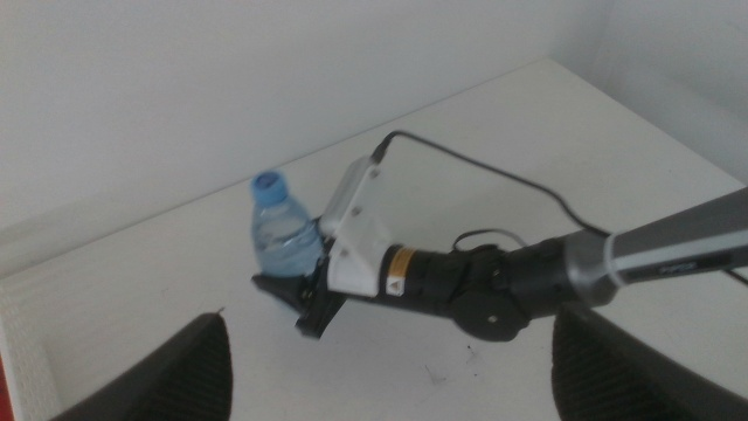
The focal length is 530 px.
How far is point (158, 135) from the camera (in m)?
0.595
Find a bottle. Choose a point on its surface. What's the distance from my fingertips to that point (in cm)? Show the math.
Where the fingertips would meet: pixel (396, 340), depth ≈ 11.9 cm
Bottle: pixel (284, 234), depth ≈ 45.5 cm
Ahead = object depth - fingertip depth = 45.5 - 11.9 = 33.6 cm
Right of the fingertips ≈ -8.6 cm
Down from the fingertips ≈ -1.1 cm
Total distance = √(ahead² + right² + down²) = √(33.6² + (-8.6)² + (-1.1)²) = 34.7 cm
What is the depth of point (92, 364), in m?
0.537
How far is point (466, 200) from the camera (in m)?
0.683
